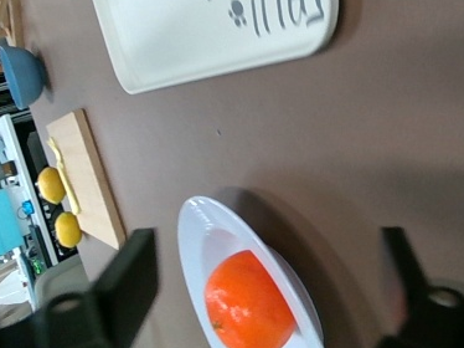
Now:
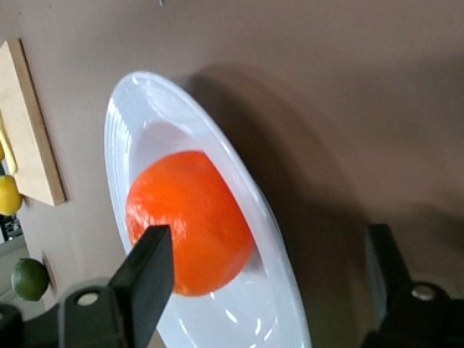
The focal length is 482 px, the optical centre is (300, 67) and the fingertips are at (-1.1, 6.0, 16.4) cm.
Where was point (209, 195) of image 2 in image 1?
[265, 291]
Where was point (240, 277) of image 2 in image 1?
[286, 344]
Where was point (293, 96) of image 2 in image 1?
[323, 227]
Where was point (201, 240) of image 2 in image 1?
[261, 323]
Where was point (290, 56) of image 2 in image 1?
[317, 200]
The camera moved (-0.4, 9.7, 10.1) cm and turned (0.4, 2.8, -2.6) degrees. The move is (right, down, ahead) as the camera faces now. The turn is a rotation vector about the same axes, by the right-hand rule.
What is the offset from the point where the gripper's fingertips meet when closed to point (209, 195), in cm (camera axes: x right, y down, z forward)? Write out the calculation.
Match in image 1: (265, 291)
Lens distortion: small
Corrected for the turn = (265, 291) rotated by (-0.4, -2.8, 2.6) degrees = (231, 294)
Disparity in y = 294 - 195 = 99 px
Pixels from centre = 294 - 67 = 227 px
Depth = (focal length * move down - pixels from centre * move ahead) / disparity = (482 * 9.7 - 227 * 10.1) / 99 = (4675.4 - 2292.7) / 99 = 2382.7 / 99 = 24.1 cm
Right of the camera = (x - centre x) * depth / focal length = (209 - 300) * 24.1 / 482 = -4.5 cm
Down from the camera = (y - centre y) * depth / focal length = (195 - 67) * 24.1 / 482 = 6.4 cm
From the fingertips = (right, down, depth) - fingertips = (-4.5, 6.4, 24.1) - (-1.1, 6.0, 16.4) = (-3.4, 0.4, 7.7) cm
Would the fingertips close on that exact spot? no
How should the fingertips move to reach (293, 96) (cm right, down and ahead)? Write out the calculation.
Match in image 1: (323, 227)
Lens distortion: small
Corrected for the turn = (323, 227) rotated by (-0.4, -2.8, 2.6) degrees = (292, 231)
Disparity in y = 231 - 96 = 135 px
Pixels from centre = 231 - 67 = 164 px
Depth = (focal length * move down - pixels from centre * move ahead) / disparity = (482 * 9.7 - 164 * 10.1) / 135 = (4675.4 - 1656.4) / 135 = 3019 / 135 = 22.4 cm
Right of the camera = (x - centre x) * depth / focal length = (293 - 300) * 22.4 / 482 = -0.3 cm
Down from the camera = (y - centre y) * depth / focal length = (96 - 67) * 22.4 / 482 = 1.3 cm
From the fingertips = (right, down, depth) - fingertips = (-0.3, 1.3, 22.4) - (-1.1, 6.0, 16.4) = (0.8, -4.7, 6.0) cm
Would the fingertips close on that exact spot? no
